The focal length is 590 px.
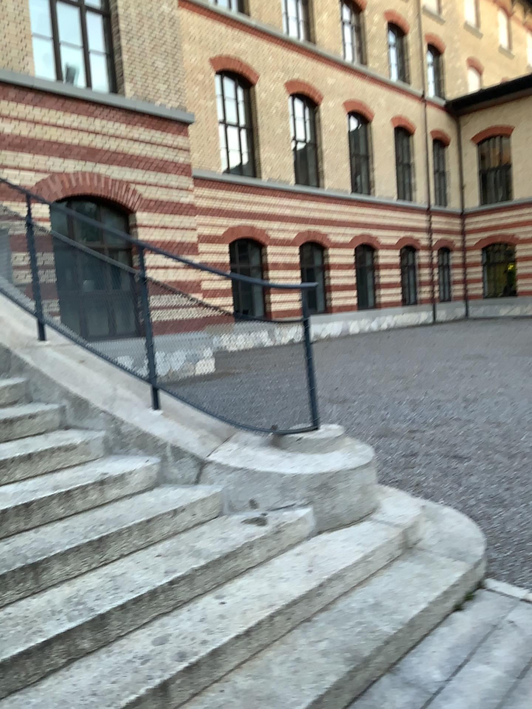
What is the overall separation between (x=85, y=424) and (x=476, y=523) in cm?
255

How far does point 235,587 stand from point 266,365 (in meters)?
1.28

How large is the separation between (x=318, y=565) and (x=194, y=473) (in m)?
0.81

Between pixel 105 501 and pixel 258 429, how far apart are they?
0.99m

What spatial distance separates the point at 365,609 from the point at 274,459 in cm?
89

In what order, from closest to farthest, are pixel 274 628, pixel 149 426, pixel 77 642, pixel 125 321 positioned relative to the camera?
pixel 77 642
pixel 274 628
pixel 149 426
pixel 125 321

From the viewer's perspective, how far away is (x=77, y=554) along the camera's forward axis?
8.07ft

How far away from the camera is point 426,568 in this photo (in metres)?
2.88

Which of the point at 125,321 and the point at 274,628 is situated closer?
the point at 274,628

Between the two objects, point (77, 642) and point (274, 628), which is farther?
point (274, 628)

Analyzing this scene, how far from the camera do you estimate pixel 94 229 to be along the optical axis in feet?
12.0

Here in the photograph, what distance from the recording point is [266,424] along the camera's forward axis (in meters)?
3.39

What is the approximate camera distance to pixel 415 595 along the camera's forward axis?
262 cm

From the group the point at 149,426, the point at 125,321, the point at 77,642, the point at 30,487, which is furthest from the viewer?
the point at 125,321

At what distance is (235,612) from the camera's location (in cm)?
231

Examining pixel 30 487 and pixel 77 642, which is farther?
pixel 30 487

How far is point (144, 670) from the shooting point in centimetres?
200

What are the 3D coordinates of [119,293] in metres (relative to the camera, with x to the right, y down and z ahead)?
(-0.90, -0.33, 3.62)

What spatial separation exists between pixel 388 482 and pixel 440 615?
191 cm

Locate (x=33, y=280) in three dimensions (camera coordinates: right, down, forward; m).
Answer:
(-1.64, -0.47, 4.17)

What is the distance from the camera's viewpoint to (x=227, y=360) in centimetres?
339

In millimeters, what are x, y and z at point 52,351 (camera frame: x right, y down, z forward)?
(-1342, 32, 3721)

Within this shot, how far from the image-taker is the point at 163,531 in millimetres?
2730
